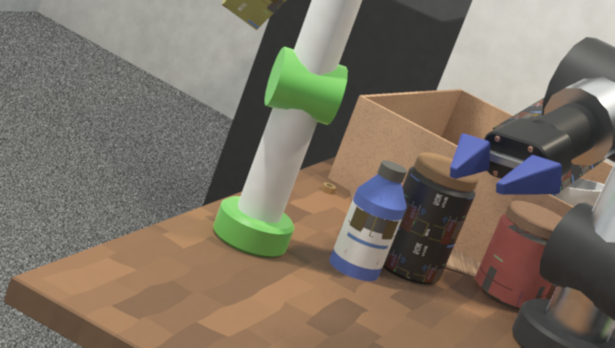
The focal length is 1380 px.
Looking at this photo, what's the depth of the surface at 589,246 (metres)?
1.46 m from the camera.

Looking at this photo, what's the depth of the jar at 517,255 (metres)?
1.58 m from the camera.

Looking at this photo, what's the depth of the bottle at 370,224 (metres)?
1.50 m from the camera.

